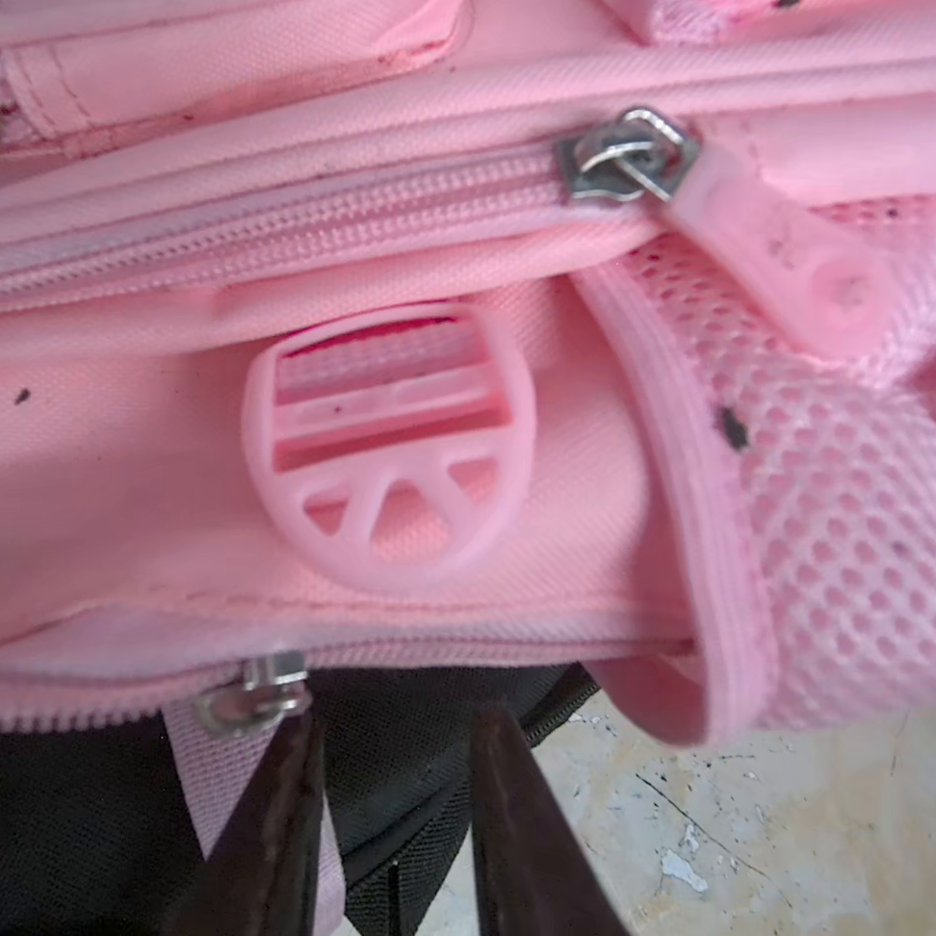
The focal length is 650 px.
**Question:** Robot, how far up or down in your own frame do you need to shift to line up with the backpack at pixel 171,270?
**Answer:** Up by 2.4 in.

**Question:** wrist camera: gripper needs up or down to point at the pink buckle at pixel 422,366?
**Answer:** Up.

**Question:** Give the horizontal offset in the image from the fingertips to the backpack at pixel 171,270.
**Answer:** Left by 1.2 in.

**Question:** Give the horizontal offset in the image from the fingertips to the pink buckle at pixel 422,366.
**Answer:** Right by 0.2 in.

